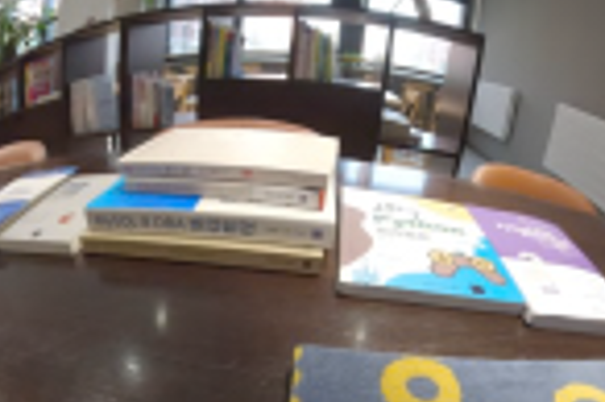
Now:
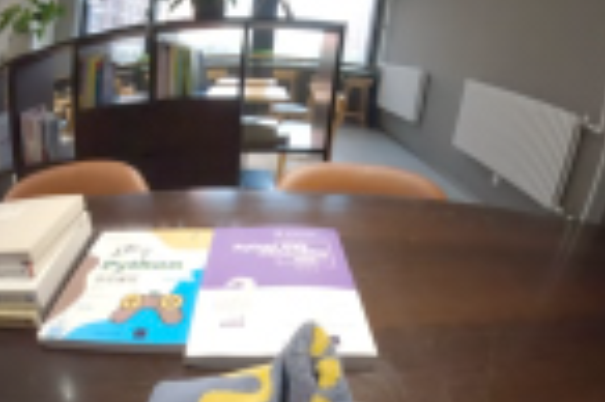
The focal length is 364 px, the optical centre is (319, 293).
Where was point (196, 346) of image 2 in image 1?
[536, 306]
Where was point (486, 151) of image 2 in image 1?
[577, 175]
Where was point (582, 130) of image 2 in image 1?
out of view
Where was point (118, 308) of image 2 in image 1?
[431, 262]
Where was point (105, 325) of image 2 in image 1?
[430, 277]
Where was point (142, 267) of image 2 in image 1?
[424, 227]
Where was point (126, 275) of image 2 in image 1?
[412, 232]
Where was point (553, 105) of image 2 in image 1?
out of view
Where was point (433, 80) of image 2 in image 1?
[523, 101]
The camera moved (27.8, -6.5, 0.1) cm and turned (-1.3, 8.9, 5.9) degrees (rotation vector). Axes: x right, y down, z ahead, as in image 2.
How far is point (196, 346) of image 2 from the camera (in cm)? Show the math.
In image 1: (536, 306)
Lens distortion: too large to triangulate
Depth by eye: about 33.4 cm
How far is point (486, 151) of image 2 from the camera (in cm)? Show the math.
In image 1: (577, 175)
Lens distortion: too large to triangulate
Depth by eye: about 262.1 cm
